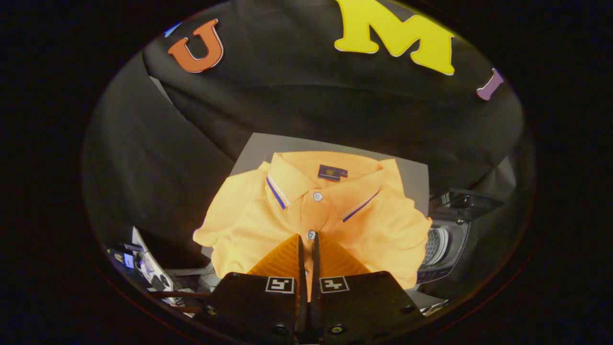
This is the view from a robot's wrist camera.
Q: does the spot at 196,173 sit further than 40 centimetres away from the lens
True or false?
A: true
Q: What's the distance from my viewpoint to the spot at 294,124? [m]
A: 0.750 metres.
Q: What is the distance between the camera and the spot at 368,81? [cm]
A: I'd estimate 41.2 centimetres.
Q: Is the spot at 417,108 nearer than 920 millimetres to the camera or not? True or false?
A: true
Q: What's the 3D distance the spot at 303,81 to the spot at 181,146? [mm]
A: The distance is about 744 millimetres.
